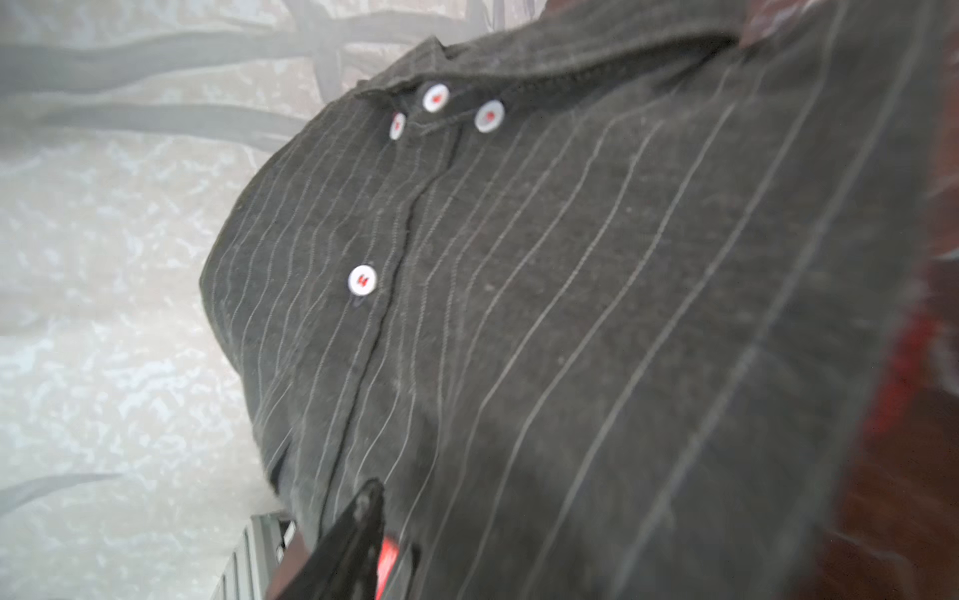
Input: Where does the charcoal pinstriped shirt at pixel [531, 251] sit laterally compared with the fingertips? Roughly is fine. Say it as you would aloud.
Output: two centimetres to the right
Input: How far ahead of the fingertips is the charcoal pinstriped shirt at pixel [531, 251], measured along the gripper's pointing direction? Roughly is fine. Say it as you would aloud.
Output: three centimetres
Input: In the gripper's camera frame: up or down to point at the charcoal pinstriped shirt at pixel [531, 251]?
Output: up
